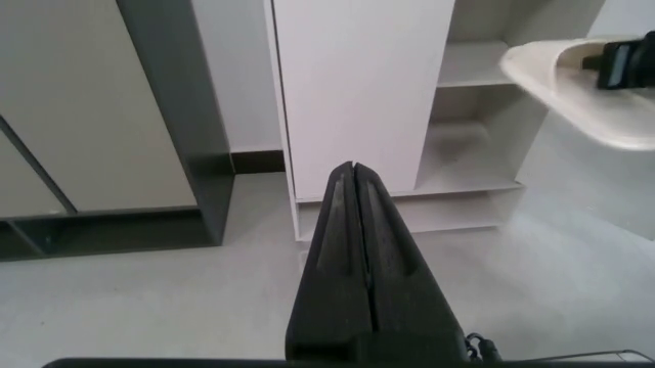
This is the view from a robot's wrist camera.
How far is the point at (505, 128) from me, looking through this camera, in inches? 27.7 inches
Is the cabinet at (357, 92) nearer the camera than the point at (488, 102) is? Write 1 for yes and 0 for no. 1
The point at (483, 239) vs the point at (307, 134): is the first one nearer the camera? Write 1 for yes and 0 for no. 0
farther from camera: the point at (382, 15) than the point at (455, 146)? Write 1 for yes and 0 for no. 0
